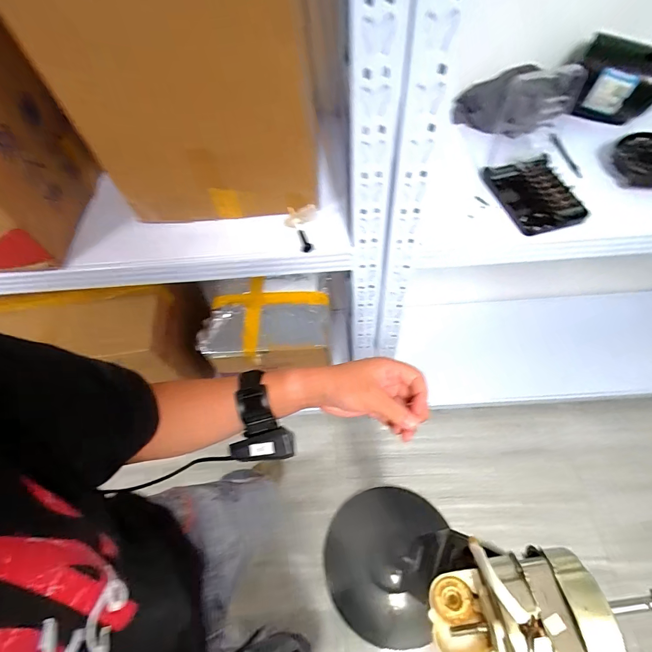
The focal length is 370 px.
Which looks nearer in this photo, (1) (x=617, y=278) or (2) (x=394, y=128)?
(2) (x=394, y=128)

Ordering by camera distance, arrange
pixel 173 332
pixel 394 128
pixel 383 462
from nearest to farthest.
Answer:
pixel 394 128 → pixel 173 332 → pixel 383 462

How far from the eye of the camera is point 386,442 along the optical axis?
1348 millimetres

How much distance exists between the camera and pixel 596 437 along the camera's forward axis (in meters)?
1.30

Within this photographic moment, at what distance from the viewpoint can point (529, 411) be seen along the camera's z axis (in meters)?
1.36

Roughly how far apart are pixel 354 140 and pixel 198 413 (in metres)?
0.37

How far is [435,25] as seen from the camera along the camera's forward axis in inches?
13.79

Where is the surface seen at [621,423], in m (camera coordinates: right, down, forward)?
(1.069, 0.354, 1.332)

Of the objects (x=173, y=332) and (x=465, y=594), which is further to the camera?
(x=173, y=332)

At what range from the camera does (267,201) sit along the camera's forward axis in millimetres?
626

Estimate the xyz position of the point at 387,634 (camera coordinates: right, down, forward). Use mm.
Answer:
(171, 864, 1032)

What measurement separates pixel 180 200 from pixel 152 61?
0.964 ft

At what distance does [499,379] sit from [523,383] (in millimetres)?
82

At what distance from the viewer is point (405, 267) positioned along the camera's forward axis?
0.63 meters

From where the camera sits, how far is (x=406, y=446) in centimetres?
134.0

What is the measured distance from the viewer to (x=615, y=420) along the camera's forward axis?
1.34m

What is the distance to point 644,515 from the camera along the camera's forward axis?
115.8cm

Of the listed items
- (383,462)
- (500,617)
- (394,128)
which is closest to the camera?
(500,617)

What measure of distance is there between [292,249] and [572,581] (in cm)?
51.2

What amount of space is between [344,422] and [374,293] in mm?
790

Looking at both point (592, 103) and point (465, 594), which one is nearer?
point (465, 594)

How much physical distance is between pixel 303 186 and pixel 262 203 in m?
0.08

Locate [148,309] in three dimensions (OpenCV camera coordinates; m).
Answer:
(-0.479, -0.044, 0.996)
